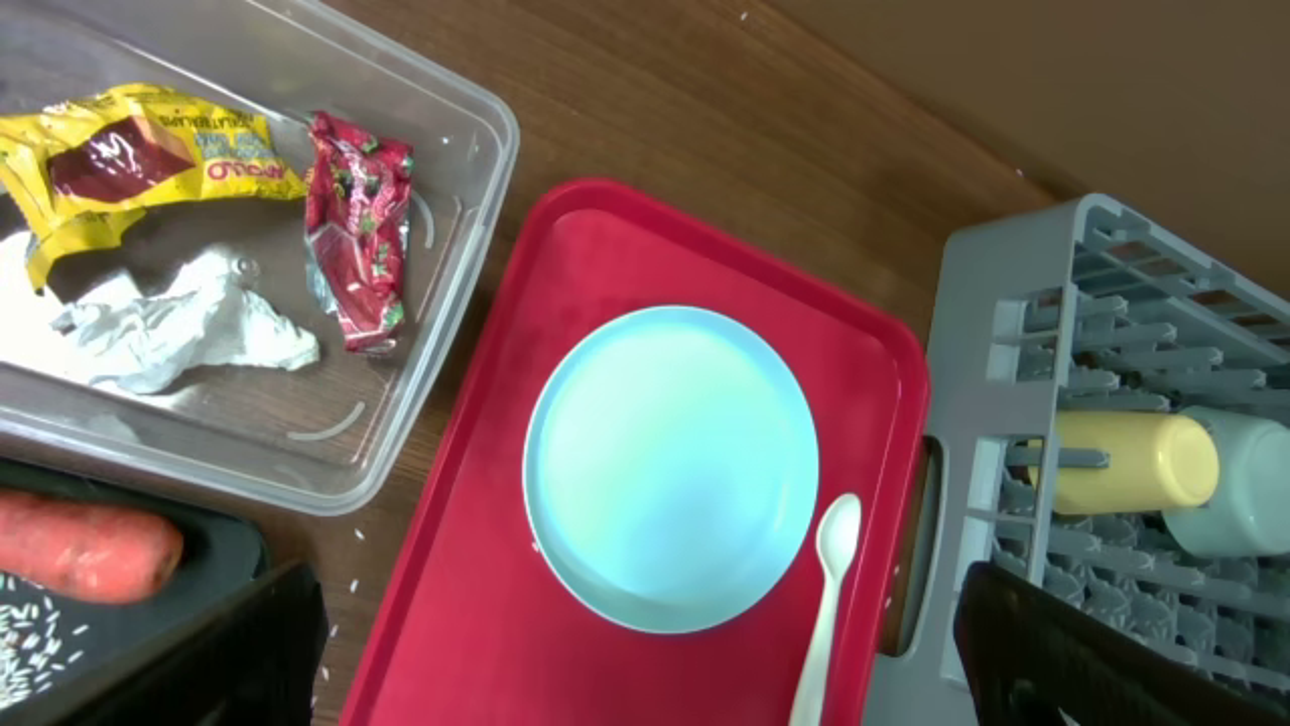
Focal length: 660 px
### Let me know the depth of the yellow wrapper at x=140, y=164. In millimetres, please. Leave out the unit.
269

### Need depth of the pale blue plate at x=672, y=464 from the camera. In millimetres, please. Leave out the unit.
393

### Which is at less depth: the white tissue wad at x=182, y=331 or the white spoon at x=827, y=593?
white tissue wad

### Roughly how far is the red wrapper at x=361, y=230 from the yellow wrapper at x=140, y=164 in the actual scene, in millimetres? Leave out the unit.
91

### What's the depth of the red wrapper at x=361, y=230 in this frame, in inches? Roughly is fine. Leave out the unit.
13

